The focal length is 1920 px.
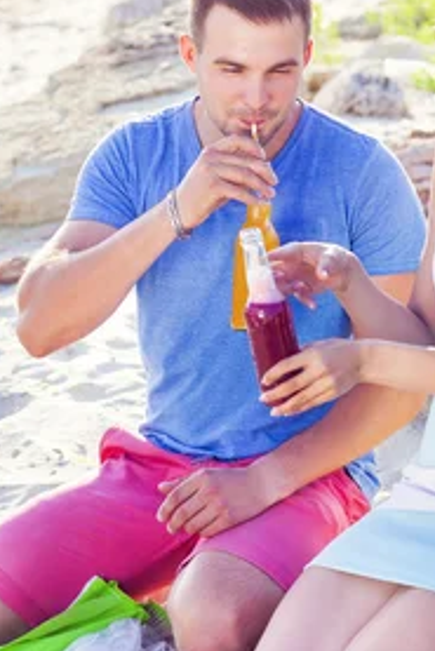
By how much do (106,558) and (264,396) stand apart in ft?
2.64

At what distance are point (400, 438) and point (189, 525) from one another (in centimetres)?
145

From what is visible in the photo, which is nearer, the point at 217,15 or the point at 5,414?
the point at 217,15

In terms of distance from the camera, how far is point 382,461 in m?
5.71

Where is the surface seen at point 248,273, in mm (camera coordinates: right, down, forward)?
(65, -110, 4093)

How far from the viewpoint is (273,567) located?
14.4 ft

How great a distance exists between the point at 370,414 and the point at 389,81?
158 inches

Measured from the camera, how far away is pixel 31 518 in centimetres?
464

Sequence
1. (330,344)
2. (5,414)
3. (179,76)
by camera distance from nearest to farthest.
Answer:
(330,344) < (5,414) < (179,76)

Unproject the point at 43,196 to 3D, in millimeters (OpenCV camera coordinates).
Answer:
(-742, -551, 8255)

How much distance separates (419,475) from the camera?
14.0ft

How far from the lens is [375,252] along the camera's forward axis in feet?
15.2

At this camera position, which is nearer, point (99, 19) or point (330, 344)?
point (330, 344)

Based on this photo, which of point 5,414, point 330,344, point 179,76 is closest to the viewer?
point 330,344

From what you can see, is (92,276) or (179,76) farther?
(179,76)

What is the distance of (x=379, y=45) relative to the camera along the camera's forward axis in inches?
383

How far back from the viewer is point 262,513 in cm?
449

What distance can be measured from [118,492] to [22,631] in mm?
405

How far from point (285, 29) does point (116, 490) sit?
118cm

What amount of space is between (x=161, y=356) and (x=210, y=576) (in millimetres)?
629

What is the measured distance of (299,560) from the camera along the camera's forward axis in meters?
4.41

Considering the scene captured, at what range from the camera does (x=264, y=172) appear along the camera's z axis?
420cm

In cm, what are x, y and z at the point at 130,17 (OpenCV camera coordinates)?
(-49, -172, 1083)
